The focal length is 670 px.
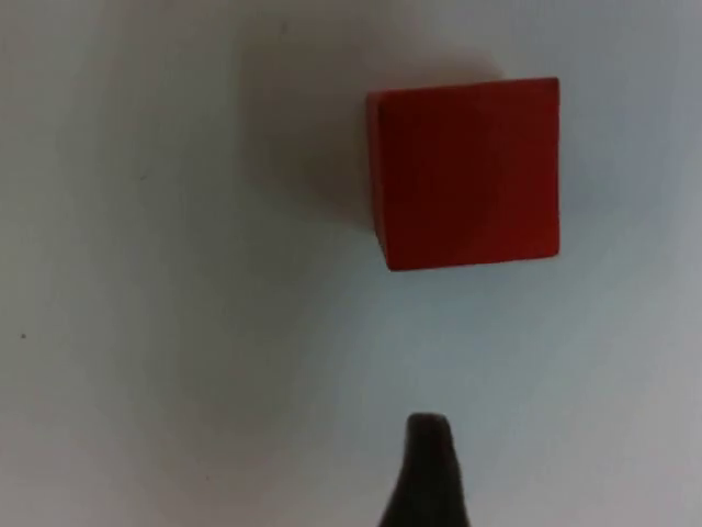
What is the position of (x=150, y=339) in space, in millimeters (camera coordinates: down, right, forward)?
(21, -74, 249)

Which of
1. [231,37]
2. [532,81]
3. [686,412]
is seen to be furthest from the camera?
[686,412]

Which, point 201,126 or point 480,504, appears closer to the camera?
point 201,126

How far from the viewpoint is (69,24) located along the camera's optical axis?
0.736 ft

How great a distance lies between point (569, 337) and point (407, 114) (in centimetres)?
11.7

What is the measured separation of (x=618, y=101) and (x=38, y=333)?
0.731 ft

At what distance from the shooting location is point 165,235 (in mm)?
240

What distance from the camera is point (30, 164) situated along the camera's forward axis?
0.233 m

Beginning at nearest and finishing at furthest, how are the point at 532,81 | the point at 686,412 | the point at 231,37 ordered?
the point at 532,81
the point at 231,37
the point at 686,412

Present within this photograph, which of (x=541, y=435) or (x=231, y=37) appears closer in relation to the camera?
(x=231, y=37)

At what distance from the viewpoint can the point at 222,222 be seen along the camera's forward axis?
24.0 cm

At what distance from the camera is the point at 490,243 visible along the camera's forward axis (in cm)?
19.3

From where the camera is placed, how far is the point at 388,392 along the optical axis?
0.841ft

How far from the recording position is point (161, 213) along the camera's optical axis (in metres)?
0.238

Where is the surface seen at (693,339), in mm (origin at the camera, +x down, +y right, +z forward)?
(22, 130, 255)

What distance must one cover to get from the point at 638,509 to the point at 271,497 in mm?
147

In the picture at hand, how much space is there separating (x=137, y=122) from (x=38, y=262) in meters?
0.062

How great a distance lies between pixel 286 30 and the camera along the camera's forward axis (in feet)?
0.744

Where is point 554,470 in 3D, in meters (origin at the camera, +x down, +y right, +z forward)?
(0.074, 0.081, 0.265)

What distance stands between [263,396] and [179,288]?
0.171 ft

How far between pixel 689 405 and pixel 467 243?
5.22 inches

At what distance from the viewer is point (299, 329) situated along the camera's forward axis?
0.250m
